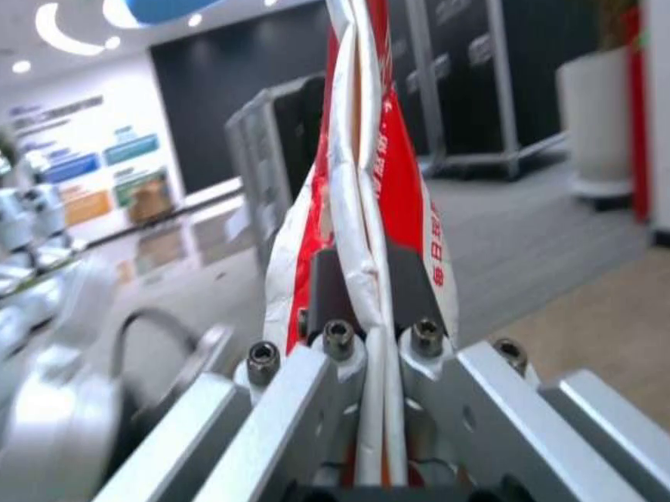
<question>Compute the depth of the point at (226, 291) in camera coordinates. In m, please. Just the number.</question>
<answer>2.04</answer>
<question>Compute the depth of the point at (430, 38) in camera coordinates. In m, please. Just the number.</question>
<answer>2.39</answer>
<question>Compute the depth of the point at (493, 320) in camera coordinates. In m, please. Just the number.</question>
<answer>1.21</answer>
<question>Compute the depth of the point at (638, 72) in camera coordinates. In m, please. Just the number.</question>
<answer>1.33</answer>
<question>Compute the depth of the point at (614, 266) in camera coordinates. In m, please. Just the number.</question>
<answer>1.27</answer>
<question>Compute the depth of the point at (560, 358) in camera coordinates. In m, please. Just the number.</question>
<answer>0.97</answer>
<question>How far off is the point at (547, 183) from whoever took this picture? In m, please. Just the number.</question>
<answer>2.21</answer>
